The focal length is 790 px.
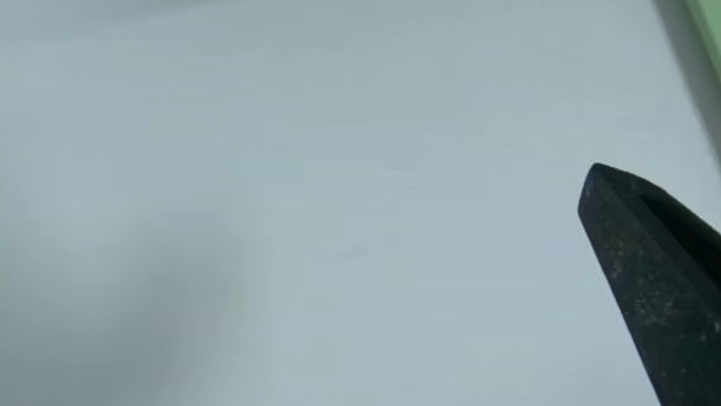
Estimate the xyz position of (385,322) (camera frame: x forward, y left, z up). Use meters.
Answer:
(0.304, -0.008, -0.045)

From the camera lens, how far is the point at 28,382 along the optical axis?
29.8 centimetres

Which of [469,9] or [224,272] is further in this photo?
[469,9]

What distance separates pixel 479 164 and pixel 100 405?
176 mm

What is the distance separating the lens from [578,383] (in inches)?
11.68

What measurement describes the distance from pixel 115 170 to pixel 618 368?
0.684 ft

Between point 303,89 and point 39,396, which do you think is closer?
point 39,396

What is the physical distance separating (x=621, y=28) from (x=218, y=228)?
0.588 ft

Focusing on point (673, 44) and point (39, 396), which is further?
point (673, 44)

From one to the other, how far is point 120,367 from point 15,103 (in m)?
0.129

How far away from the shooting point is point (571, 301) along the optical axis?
1.000 feet

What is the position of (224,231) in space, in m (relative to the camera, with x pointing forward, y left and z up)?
(0.315, 0.056, -0.012)

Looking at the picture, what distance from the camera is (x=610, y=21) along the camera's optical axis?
336 millimetres

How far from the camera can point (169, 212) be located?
31.8 cm

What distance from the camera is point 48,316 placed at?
0.306m

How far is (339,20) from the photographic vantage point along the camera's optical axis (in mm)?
340

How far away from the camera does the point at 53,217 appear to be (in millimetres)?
318

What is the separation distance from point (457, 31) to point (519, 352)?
0.432ft

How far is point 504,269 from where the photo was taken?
1.012ft

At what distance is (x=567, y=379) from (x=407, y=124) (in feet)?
0.372

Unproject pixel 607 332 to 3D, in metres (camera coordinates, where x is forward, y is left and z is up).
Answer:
(0.302, -0.087, -0.046)
